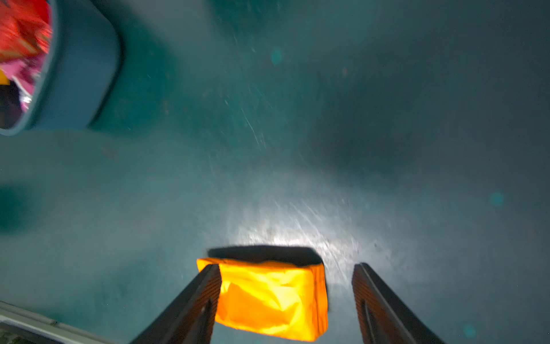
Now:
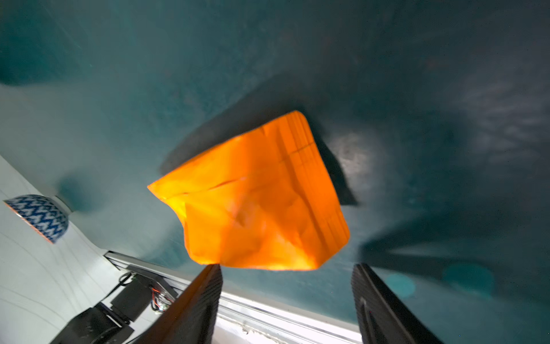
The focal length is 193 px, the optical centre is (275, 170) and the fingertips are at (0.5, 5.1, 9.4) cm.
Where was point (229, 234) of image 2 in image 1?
[270, 313]
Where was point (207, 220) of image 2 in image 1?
[251, 299]
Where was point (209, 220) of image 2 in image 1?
[253, 300]
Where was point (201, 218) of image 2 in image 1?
[244, 296]
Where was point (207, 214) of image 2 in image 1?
[251, 295]
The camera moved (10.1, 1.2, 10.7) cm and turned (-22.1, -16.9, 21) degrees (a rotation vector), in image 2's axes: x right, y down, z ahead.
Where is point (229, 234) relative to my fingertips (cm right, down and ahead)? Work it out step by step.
Match in image 1: (270, 313)
Lens distortion: small
With the camera's turn undone = (270, 313) rotated by (22.1, 16.9, -21) degrees = (358, 210)
Disparity in x = 358 - 229 = 129 px
Pixels from centre = 358 - 275 = 83 px
Depth = (focal length · move right - pixels from centre · move ahead) / disparity = (193 · 10.1 - 83 · 10.7) / 129 = (1949.3 - 888.1) / 129 = 1061.2 / 129 = 8.2 cm
Right of the camera = (x - centre x) · depth / focal length = (229 - 275) · 8.2 / 193 = -2.0 cm
Down from the camera = (y - centre y) · depth / focal length = (234 - 170) · 8.2 / 193 = 2.7 cm
From the fingertips = (right, down, depth) - fingertips = (-2.0, 2.7, 8.2) - (0.5, 5.1, 9.4) = (-2.5, -2.4, -1.2) cm
Between the fingers? no
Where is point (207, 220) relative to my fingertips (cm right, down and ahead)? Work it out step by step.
Match in image 1: (251, 299)
Lens distortion: small
With the camera's turn undone = (251, 299) rotated by (22.1, 16.9, -21) degrees = (337, 204)
Disparity in x = 337 - 207 = 130 px
Pixels from centre = 337 - 275 = 62 px
Depth = (focal length · move right - pixels from centre · move ahead) / disparity = (193 · 10.1 - 62 · 10.7) / 130 = (1949.3 - 663.4) / 130 = 1285.9 / 130 = 9.9 cm
Right of the camera ≈ -3.5 cm
Down from the camera ≈ 2.4 cm
From the fingertips = (right, down, depth) - fingertips = (-3.5, 2.4, 9.9) - (0.5, 5.1, 9.4) = (-4.0, -2.7, 0.5) cm
Between the fingers? no
